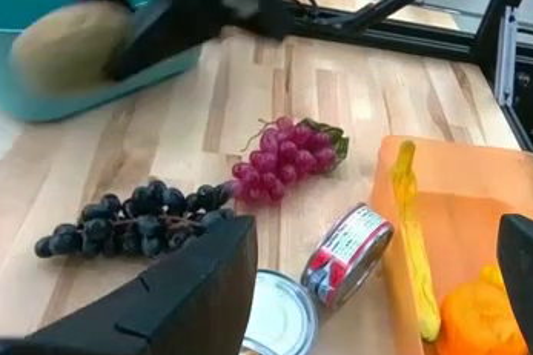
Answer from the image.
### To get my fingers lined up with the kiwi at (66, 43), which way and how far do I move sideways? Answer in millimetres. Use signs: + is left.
163

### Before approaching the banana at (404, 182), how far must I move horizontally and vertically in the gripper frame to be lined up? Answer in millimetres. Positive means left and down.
[-52, 133]

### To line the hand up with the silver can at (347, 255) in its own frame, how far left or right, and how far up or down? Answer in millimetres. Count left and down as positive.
[2, 151]

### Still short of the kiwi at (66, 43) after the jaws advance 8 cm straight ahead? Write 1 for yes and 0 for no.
1

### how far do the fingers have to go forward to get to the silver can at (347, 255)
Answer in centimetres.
23

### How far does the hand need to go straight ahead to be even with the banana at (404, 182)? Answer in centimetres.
33

